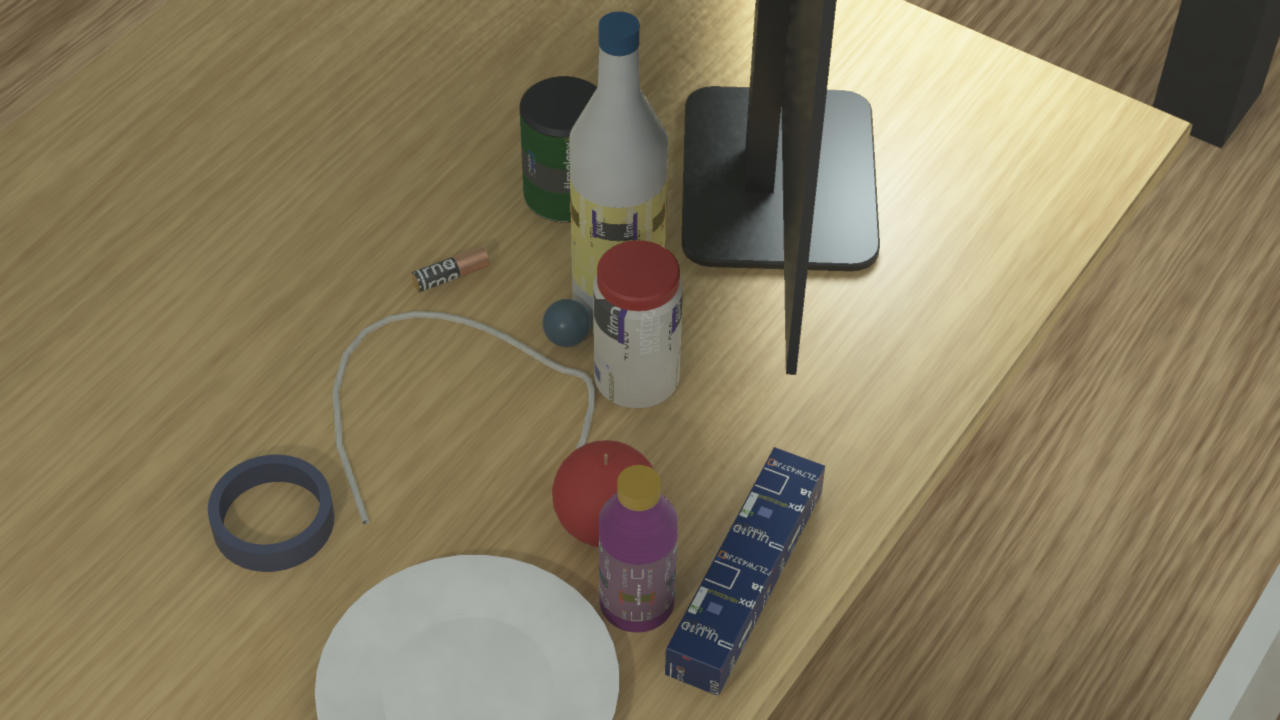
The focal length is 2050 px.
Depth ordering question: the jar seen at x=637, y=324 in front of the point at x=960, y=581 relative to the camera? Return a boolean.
true
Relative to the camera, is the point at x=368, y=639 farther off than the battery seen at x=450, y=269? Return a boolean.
false
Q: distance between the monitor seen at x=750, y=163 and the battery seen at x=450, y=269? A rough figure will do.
approx. 0.3 m
